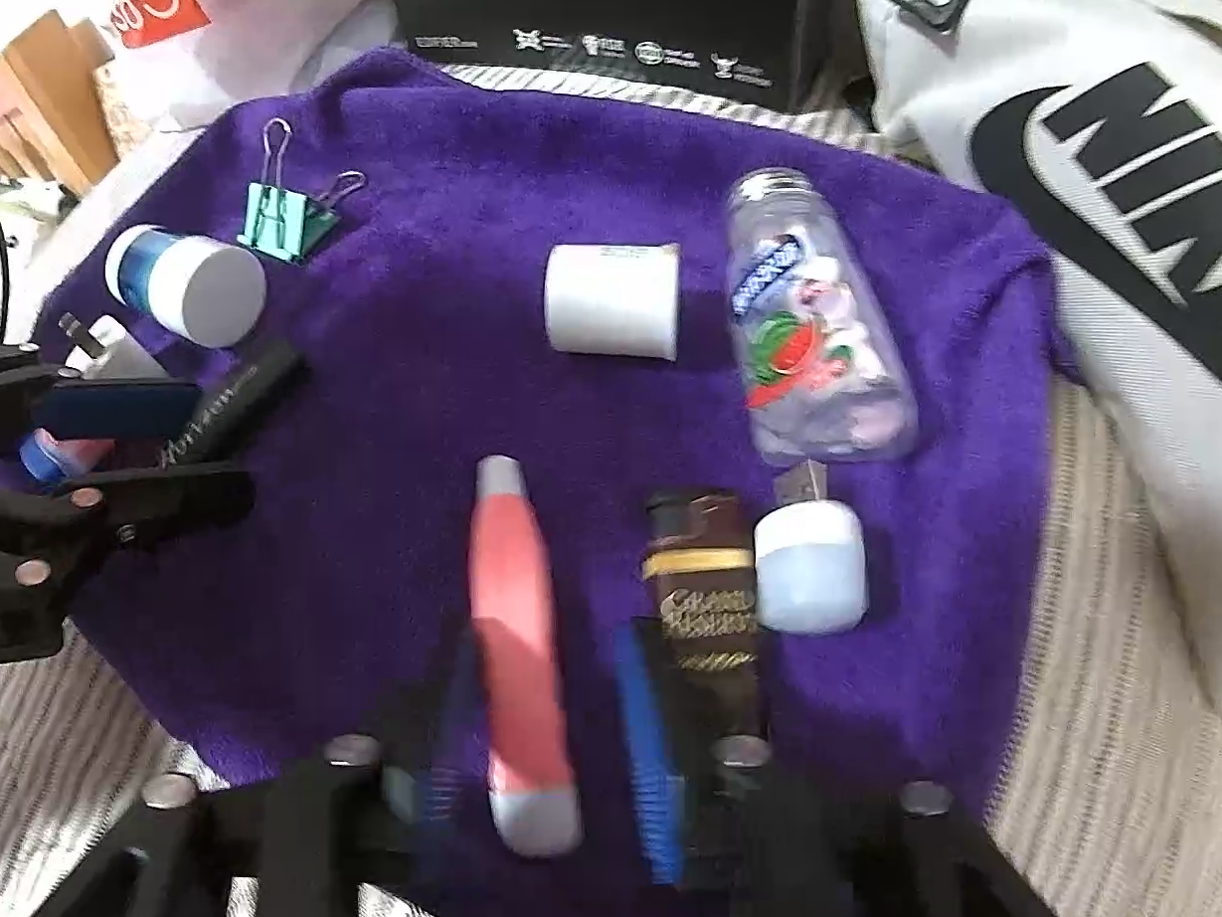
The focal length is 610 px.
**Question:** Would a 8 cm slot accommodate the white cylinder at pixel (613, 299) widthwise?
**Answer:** Yes.

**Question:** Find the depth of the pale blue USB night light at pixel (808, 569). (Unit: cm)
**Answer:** About 10.8 cm.

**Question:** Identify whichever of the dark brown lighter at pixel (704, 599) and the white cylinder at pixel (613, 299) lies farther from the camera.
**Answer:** The white cylinder is further.

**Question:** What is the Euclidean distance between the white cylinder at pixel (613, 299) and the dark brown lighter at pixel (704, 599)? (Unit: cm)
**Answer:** I'd say 7.2 cm.

